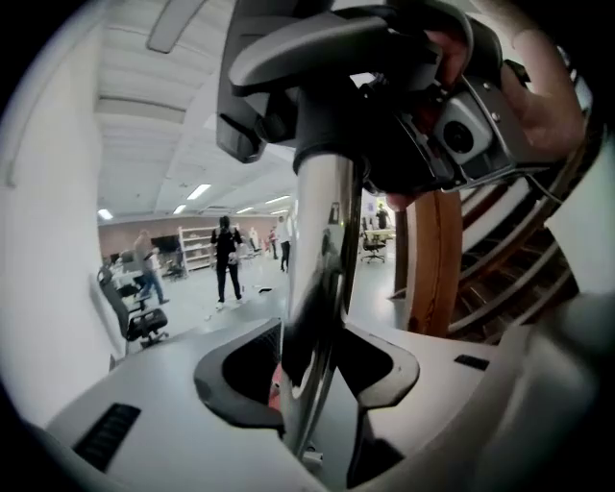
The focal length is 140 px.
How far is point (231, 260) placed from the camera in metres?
2.342

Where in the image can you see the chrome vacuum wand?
(322, 251)

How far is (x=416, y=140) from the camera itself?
3.31 inches
